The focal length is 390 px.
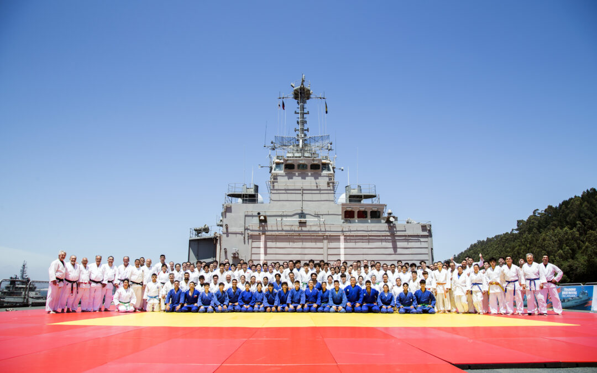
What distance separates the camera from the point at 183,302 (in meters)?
11.9

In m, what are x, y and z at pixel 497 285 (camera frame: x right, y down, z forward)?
(6.06, 3.03, 11.88)

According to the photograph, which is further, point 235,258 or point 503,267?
point 235,258

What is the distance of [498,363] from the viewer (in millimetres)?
4379

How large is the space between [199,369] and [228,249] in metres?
17.0

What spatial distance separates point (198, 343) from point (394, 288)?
8.67m

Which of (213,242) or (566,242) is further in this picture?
(566,242)

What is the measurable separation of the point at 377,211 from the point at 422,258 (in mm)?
3525

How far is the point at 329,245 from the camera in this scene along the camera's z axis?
69.0ft

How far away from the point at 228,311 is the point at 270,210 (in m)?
10.7

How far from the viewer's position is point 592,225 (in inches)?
1813

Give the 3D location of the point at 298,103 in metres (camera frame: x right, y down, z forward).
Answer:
(-0.02, -6.43, 30.03)

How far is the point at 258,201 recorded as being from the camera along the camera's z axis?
78.5 feet

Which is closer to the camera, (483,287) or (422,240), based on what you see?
(483,287)

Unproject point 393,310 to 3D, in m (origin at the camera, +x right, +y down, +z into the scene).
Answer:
(2.85, 3.71, 11.66)

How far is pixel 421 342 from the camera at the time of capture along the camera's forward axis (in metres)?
5.75

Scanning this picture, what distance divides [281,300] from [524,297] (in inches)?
436

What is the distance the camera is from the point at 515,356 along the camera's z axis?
475 cm

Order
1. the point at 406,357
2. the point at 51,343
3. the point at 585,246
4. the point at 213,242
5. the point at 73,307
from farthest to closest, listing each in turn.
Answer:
the point at 585,246
the point at 213,242
the point at 73,307
the point at 51,343
the point at 406,357

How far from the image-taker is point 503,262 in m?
12.2

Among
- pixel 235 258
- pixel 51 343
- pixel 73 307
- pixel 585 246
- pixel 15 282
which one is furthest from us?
pixel 585 246

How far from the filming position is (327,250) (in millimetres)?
20938

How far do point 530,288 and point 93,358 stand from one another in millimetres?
11559
